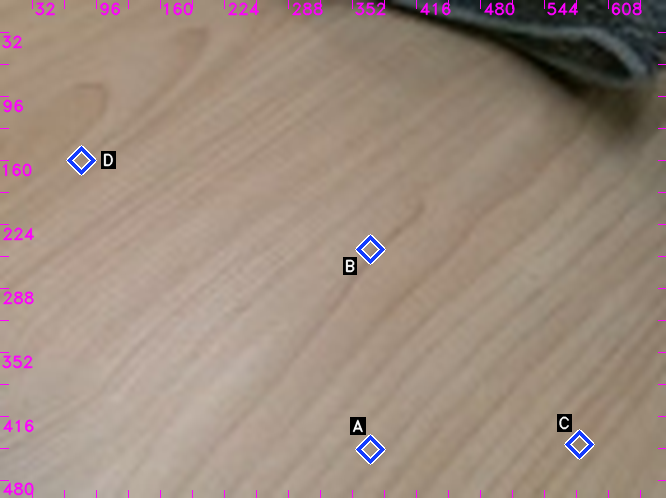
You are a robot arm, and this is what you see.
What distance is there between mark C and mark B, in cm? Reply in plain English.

roughly 7.7 centimeters

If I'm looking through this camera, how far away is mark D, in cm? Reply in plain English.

27.9 centimeters from the camera.

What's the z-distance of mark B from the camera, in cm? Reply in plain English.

Around 29.8 centimeters.

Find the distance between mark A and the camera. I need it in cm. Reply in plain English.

Depth: 25.3 centimeters.

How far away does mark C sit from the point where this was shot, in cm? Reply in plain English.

27.8 centimeters from the camera.

